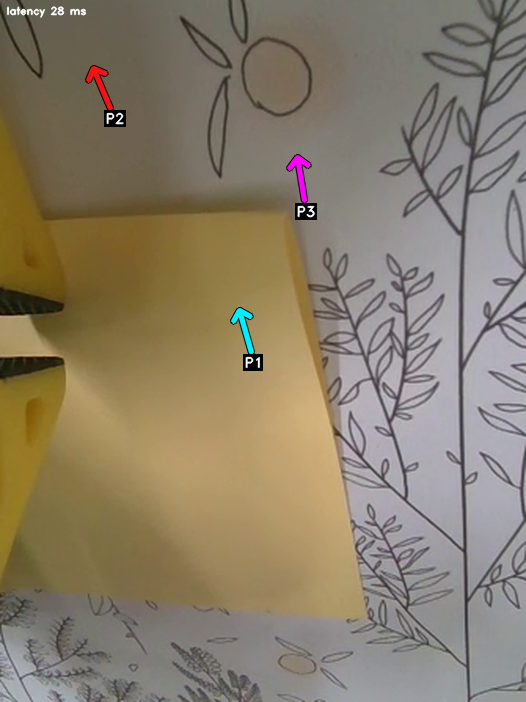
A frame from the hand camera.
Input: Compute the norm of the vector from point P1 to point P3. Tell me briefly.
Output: A string stretched from point P1 to point P3 would measure 2.4 centimetres.
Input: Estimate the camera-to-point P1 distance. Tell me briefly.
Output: The distance from the camera to point P1 is 8.7 centimetres.
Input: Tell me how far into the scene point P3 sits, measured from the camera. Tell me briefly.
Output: The distance from the camera to point P3 is 7.2 centimetres.
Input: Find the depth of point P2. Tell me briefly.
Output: Along the camera's viewing axis, point P2 is 7.1 centimetres out.
